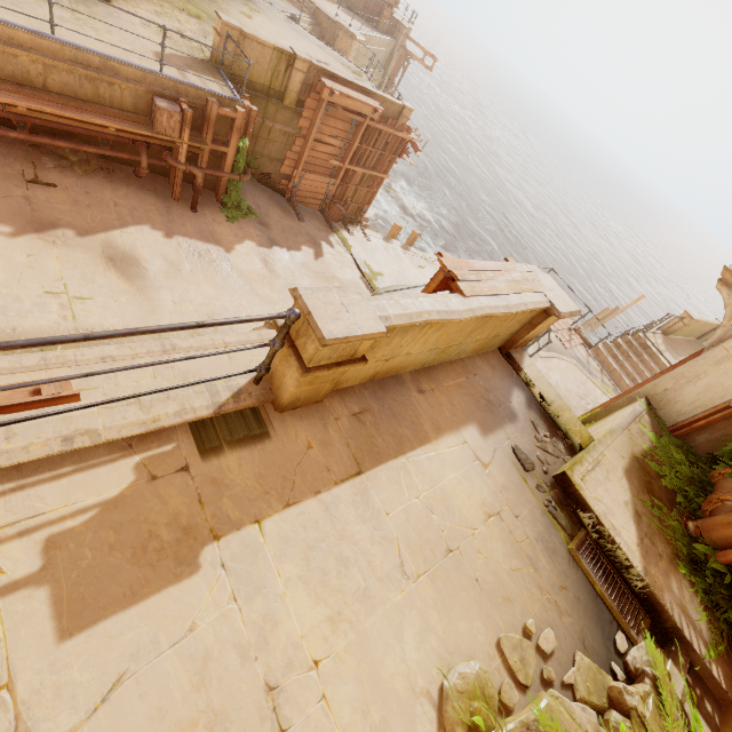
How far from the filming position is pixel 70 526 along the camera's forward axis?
2.23 meters

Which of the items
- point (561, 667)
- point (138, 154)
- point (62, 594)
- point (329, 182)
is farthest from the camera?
point (329, 182)

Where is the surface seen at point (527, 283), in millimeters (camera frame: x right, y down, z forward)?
(2358, -1208, 5332)

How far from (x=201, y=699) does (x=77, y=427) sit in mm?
1822

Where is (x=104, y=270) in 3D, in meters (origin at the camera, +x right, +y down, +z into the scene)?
(-6.10, -2.23, 8.54)

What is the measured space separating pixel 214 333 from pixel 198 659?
8.17 meters

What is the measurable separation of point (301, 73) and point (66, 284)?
10.0m

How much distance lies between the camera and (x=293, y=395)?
125 inches

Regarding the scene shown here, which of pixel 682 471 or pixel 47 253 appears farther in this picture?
pixel 47 253

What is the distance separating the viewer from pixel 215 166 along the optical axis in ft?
37.3

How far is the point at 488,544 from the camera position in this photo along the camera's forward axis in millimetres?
3695

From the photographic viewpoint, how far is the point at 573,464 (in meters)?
4.90

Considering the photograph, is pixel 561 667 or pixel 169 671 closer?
pixel 169 671

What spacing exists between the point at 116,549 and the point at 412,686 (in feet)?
7.35

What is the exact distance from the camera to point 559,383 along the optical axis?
10.8 meters

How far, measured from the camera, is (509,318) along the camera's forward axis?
496 cm

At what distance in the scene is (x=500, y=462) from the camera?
178 inches

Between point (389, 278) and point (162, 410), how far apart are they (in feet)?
50.9

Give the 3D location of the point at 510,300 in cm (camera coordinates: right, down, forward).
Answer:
(186, -84, 470)

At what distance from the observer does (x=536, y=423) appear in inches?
211

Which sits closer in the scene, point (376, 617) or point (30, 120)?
point (376, 617)

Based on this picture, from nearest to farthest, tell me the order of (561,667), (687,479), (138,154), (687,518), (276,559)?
(276,559) < (561,667) < (687,518) < (687,479) < (138,154)

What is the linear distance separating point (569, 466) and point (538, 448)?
42 cm
